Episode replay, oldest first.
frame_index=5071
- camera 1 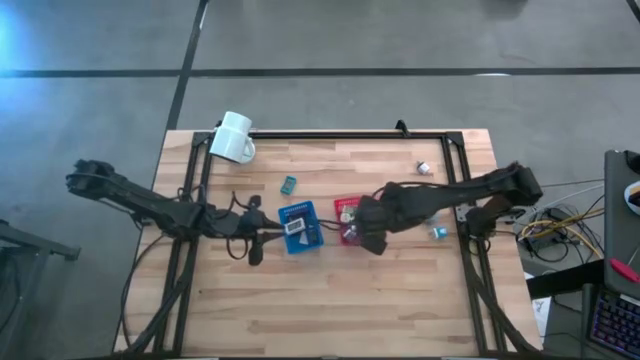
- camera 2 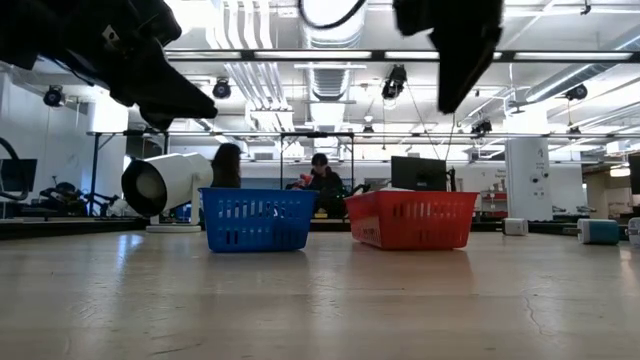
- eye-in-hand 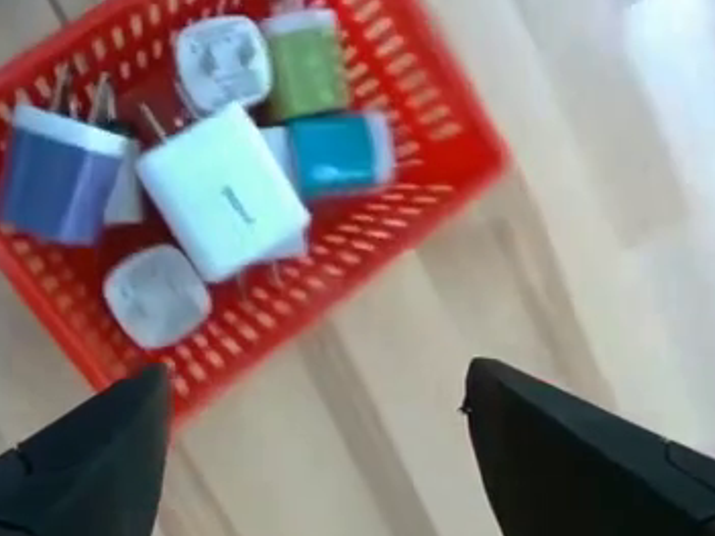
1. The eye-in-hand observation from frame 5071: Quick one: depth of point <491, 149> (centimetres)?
22.9 centimeters
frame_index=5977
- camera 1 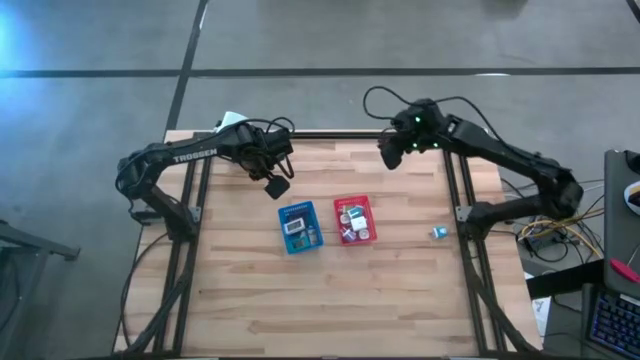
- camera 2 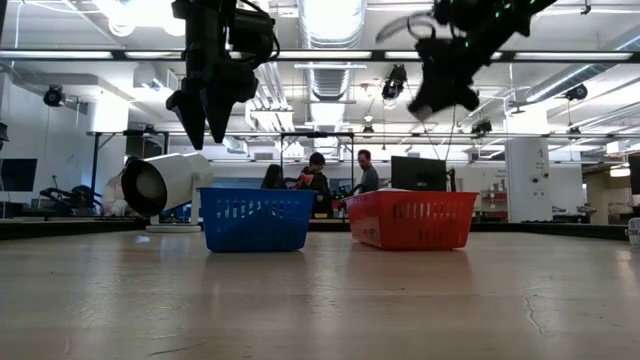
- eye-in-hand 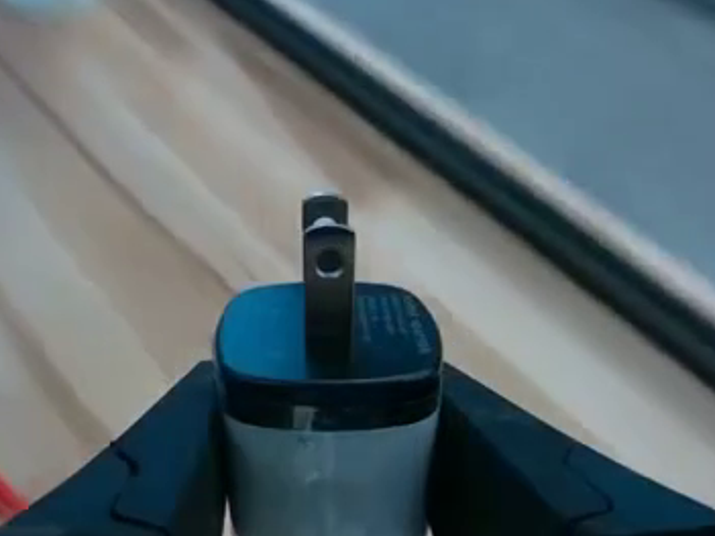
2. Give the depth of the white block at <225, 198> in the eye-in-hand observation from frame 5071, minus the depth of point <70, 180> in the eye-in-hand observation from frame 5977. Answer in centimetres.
-20.6 centimeters
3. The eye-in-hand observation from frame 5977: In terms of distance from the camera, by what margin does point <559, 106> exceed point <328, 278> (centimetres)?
144.0 centimeters
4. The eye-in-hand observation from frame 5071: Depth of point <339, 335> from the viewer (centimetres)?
27.2 centimeters
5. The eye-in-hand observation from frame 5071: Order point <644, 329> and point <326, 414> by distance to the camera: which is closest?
point <326, 414>
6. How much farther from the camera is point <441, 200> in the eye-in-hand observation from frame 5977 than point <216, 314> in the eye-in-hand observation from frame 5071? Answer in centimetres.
15.9 centimeters
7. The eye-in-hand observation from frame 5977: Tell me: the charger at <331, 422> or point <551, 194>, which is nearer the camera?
the charger at <331, 422>
